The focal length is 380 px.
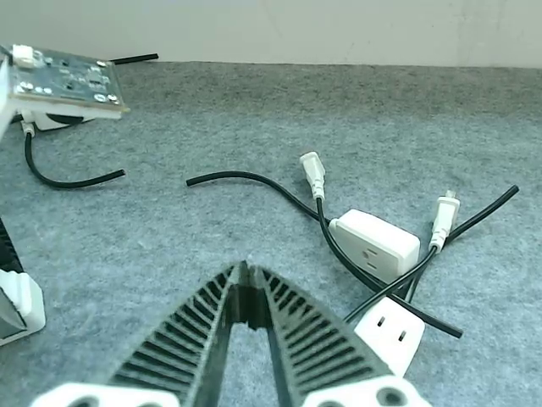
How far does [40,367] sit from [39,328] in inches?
0.84

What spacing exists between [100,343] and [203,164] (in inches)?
5.86

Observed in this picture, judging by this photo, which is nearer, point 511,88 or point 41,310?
point 41,310

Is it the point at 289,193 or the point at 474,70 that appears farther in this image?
the point at 474,70

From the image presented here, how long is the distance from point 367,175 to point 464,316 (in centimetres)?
12.3

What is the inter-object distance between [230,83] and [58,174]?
0.607 feet

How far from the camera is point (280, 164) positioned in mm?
302

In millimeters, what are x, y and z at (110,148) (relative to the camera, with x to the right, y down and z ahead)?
(-138, -45, 309)

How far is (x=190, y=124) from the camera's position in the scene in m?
0.337

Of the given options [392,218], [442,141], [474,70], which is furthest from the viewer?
[474,70]

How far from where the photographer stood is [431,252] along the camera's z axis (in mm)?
228

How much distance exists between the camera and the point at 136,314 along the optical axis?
0.208m

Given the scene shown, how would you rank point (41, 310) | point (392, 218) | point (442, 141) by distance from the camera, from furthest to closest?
point (442, 141) → point (392, 218) → point (41, 310)

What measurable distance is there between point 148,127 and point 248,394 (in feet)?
0.784

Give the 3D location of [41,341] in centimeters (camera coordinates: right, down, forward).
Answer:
(-12.3, 7.0, 19.6)

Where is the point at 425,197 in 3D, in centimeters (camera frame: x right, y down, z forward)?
(10.5, -0.5, 27.9)

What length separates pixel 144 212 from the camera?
261mm

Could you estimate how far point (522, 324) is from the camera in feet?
0.694

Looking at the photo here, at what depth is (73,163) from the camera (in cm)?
29.5

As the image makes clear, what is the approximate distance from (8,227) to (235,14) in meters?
0.288

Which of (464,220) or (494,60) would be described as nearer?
(464,220)

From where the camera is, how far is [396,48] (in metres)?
0.417

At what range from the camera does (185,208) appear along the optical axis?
0.265 meters
